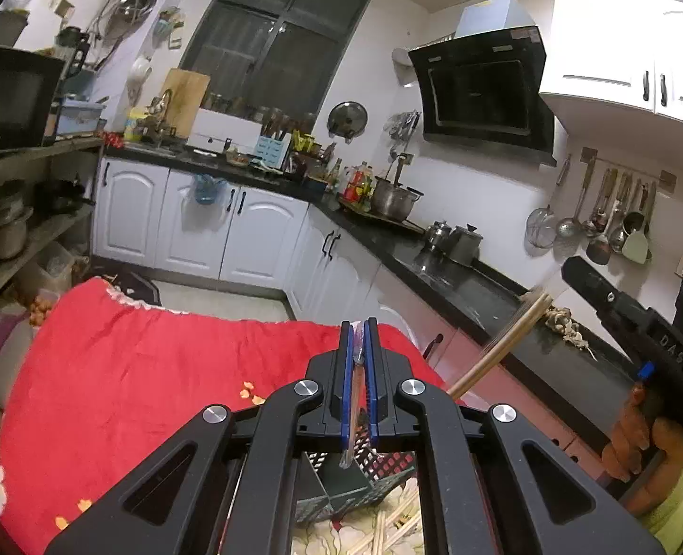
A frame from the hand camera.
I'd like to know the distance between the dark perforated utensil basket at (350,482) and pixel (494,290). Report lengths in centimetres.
90.5

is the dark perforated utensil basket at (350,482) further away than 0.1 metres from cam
yep

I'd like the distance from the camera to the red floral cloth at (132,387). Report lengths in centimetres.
31.6

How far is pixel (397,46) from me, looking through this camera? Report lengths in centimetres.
179.9

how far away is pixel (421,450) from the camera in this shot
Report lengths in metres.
0.066

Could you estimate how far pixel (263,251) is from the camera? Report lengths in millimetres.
1669

